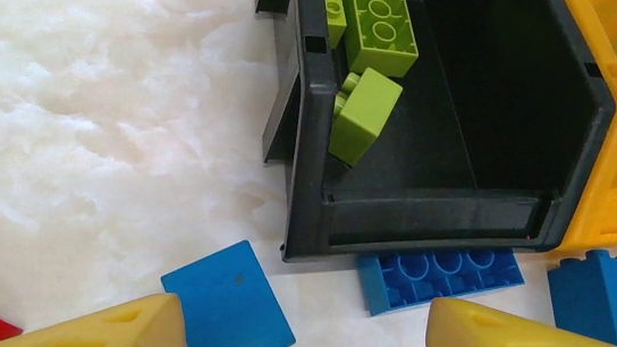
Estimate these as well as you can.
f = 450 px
> State whether the blue lego near 237,328 appears left or right of the gripper.
left
> Tell me the along-axis distance from the gripper's tips to the lime green brick near 366,100.
4.6 in
> Is the tool tip left of the lime green brick near 366,100?
yes
> How far would my fingertips travel in a straight line to get to the blue brick near 398,281?
3.7 in
> Would the tool's pointing direction hit within 1.5 in of the black container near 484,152?
no
> What is the depth value of the black container?
8.8 in
> In gripper-forward terms, how far away is the blue lego near 237,328 from the tips?
1.3 in
